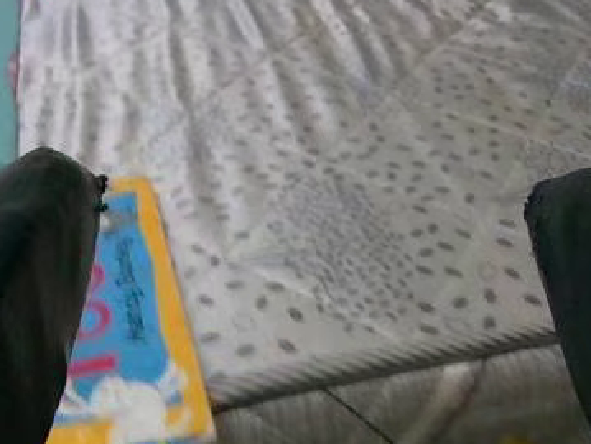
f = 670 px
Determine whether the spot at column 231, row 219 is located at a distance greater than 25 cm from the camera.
Yes.

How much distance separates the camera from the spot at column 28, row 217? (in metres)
0.074 m.

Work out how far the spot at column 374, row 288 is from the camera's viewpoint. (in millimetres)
320 mm.

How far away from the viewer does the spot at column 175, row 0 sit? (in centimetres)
56.6 cm.

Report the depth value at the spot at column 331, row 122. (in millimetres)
430 mm.

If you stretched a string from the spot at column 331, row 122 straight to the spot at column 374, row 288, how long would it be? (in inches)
5.7 in.

